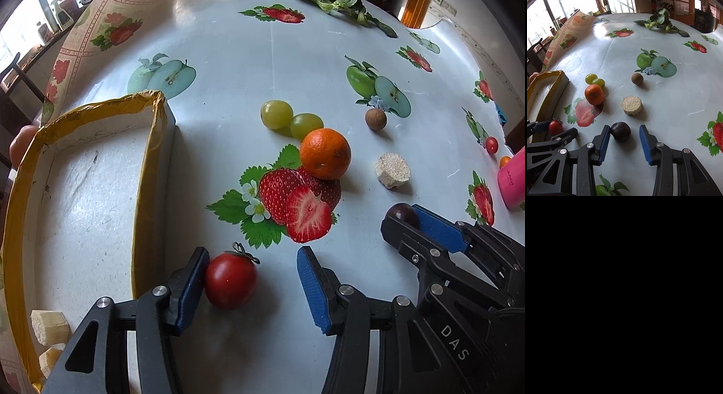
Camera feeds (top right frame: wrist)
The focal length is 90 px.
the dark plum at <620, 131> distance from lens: 10.9 centimetres.
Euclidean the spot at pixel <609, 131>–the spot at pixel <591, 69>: 16.9 centimetres.
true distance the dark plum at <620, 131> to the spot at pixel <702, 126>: 12.6 centimetres.
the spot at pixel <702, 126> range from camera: 10.1 centimetres.
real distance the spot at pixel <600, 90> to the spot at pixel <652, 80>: 9.7 centimetres.
